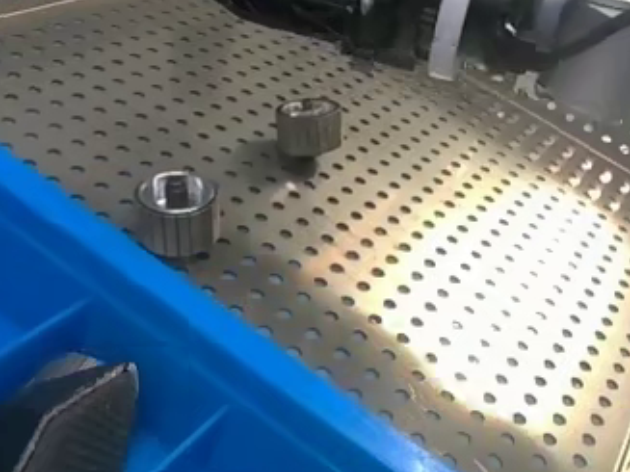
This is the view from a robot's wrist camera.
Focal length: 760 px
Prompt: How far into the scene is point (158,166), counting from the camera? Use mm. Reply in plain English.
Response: Point (158,166) appears at a camera distance of 369 mm.

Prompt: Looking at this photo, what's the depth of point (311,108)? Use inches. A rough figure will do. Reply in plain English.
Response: In camera coordinates, point (311,108) has a depth of 16 in.

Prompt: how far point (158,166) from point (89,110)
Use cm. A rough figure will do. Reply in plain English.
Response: Point (158,166) and point (89,110) are 5 cm apart.

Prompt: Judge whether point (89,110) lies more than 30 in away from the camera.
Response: Nope.

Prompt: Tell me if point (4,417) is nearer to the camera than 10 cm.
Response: Yep.

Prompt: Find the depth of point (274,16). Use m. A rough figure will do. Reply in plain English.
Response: The z-distance from the camera to point (274,16) is 0.32 m.

